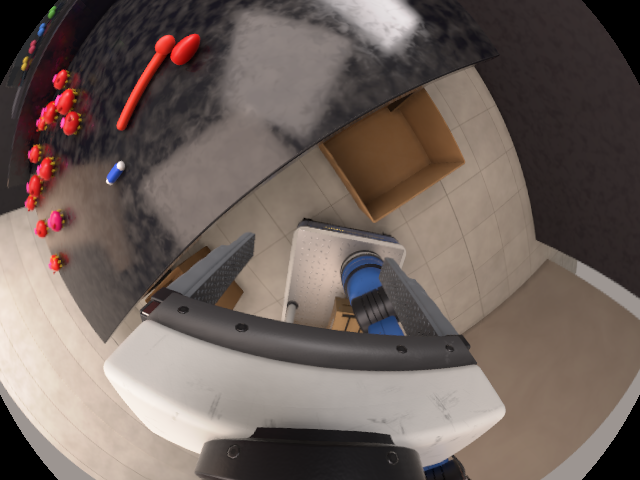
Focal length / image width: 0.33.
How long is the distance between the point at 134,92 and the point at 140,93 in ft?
0.059

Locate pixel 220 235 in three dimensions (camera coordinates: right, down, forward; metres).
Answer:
(-0.618, -0.028, 1.232)

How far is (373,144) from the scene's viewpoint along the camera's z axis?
1.053 m

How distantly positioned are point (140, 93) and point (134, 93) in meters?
0.017

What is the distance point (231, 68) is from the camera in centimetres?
32.1

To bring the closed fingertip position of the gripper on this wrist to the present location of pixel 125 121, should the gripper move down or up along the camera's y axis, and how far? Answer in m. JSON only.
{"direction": "up", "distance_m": 0.322}

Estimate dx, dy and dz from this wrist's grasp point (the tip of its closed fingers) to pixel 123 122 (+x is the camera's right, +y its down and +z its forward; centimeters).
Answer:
(-50.3, -31.8, 11.4)

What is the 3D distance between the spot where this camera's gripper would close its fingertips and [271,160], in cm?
26.2

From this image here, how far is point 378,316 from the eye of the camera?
1.973 ft

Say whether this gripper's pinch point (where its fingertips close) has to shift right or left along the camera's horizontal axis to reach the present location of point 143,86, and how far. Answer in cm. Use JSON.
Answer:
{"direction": "left", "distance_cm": 43.8}

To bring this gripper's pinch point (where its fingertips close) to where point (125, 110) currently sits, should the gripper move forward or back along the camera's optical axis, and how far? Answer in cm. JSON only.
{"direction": "forward", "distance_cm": 10.0}

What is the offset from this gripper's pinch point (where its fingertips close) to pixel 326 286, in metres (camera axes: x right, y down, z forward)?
(0.032, 0.208, 0.807)

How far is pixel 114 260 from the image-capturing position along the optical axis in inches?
18.33

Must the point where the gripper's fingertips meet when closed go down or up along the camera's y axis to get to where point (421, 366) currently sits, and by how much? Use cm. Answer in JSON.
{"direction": "down", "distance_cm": 2.8}

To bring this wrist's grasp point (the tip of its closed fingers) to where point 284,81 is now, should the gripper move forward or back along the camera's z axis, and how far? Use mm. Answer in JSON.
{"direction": "forward", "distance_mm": 127}

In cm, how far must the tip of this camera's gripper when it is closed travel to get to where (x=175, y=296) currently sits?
14.9

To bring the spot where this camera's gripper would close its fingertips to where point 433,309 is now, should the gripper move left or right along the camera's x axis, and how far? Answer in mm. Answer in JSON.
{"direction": "right", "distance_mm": 74}

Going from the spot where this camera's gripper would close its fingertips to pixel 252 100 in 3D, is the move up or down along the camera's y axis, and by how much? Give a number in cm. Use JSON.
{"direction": "up", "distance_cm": 29.2}

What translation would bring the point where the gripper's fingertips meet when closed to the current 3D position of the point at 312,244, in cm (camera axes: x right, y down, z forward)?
(-3.2, 0.4, 74.5)

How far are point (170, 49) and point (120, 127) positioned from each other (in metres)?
0.234
